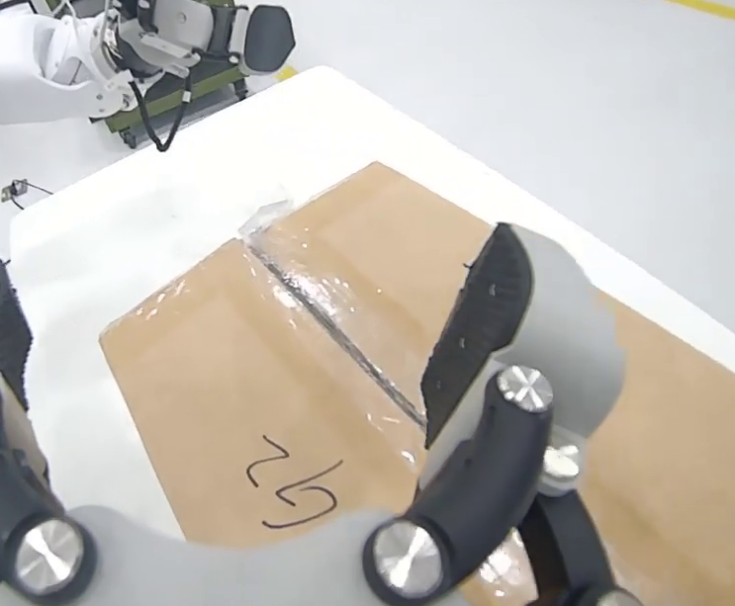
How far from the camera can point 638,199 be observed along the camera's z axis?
1.370 metres

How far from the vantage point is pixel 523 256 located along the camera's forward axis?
0.094m

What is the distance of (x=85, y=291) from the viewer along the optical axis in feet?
1.746

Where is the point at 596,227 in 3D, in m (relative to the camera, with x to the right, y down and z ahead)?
(0.558, -0.187, 1.326)

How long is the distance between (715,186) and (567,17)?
1044mm

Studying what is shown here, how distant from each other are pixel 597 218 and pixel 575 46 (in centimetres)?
90.3

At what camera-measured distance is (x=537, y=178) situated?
56.98 inches

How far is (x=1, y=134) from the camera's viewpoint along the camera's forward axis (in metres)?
1.966

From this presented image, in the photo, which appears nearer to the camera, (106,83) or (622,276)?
(106,83)

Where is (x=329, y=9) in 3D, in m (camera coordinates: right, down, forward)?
(-0.187, -1.505, 2.299)

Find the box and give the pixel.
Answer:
(672, 422)

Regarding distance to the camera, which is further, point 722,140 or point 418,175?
point 722,140

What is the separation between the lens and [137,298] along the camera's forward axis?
517 millimetres

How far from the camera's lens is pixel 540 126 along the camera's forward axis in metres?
1.580

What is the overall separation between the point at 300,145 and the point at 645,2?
205.5 cm

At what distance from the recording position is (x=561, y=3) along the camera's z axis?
205.2 centimetres

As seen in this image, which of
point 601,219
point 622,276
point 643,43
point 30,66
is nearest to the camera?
point 30,66

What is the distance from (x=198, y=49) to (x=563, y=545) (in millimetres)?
397
